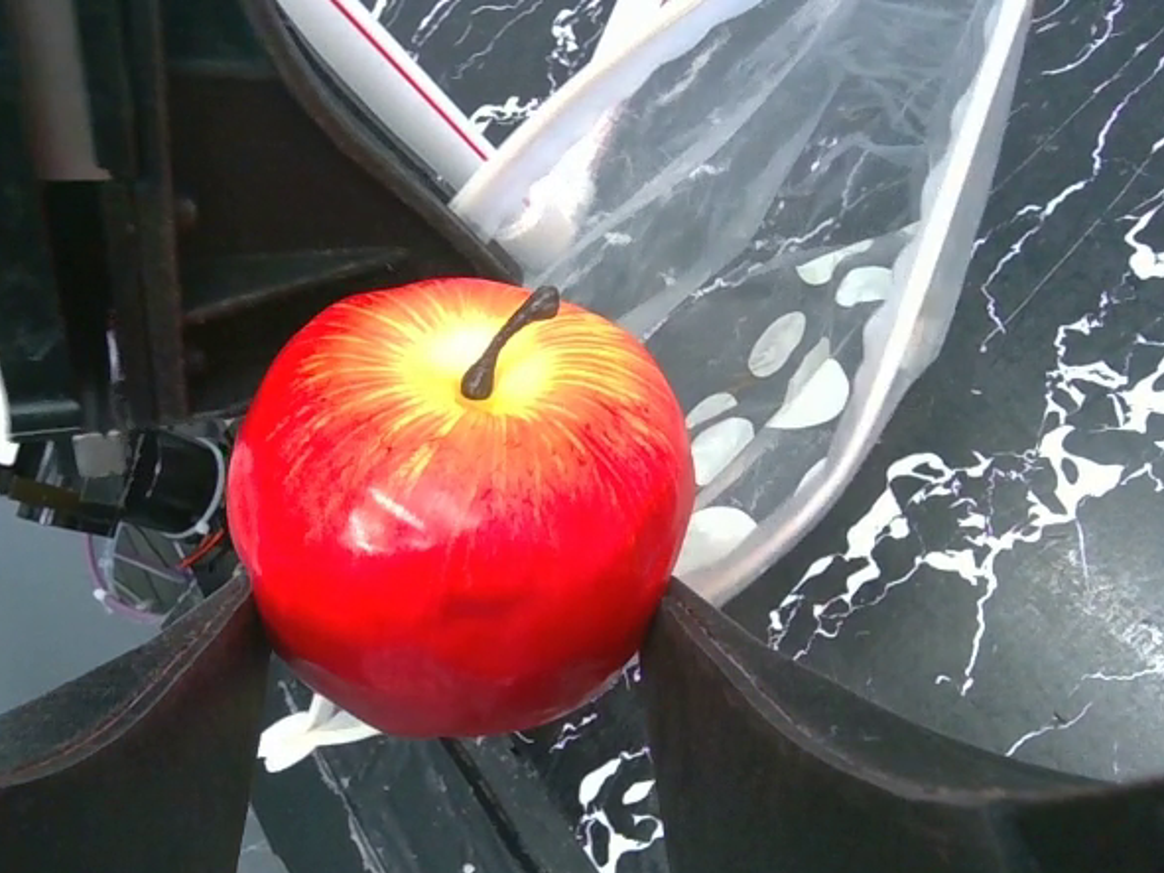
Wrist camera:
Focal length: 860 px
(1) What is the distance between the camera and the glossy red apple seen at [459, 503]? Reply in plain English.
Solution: As far as I can tell, the glossy red apple seen at [459, 503] is 111 mm from the camera.
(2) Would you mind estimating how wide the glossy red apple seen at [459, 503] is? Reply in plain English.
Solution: Side to side, the width of the glossy red apple seen at [459, 503] is about 67 mm.
